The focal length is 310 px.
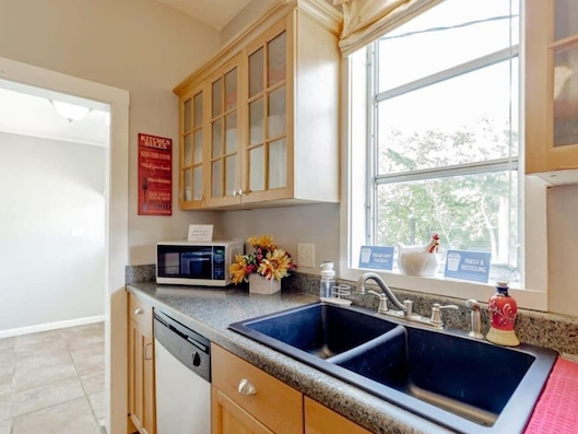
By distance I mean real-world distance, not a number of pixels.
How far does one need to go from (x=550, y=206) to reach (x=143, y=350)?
6.08 feet

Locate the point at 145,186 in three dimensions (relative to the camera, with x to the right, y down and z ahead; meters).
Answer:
(-0.91, -0.19, 2.04)

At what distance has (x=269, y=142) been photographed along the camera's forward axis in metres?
1.45

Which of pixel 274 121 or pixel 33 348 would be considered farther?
pixel 33 348

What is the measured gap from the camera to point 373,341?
937 millimetres

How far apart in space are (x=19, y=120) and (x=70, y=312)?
225 cm

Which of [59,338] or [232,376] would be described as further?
[59,338]

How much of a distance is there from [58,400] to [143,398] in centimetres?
106

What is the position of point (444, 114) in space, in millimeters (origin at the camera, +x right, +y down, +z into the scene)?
(661, -436, 1331)

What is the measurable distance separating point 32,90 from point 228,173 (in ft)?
3.66

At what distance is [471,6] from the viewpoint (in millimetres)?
1252

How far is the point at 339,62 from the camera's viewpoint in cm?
150

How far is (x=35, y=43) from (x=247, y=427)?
6.88ft

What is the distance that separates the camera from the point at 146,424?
5.34 feet

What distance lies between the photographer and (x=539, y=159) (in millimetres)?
685

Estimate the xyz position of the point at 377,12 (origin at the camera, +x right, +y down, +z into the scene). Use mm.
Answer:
(367, -845, 1309)

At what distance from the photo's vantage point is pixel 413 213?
140 cm

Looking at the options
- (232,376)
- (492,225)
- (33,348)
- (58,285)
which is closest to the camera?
(232,376)

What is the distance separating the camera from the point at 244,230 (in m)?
2.16

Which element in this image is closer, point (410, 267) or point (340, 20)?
point (410, 267)

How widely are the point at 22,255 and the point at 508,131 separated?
470 centimetres

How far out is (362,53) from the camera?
5.02 feet

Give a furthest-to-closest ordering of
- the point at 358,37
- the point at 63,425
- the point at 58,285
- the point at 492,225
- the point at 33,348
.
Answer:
the point at 58,285 → the point at 33,348 → the point at 63,425 → the point at 358,37 → the point at 492,225
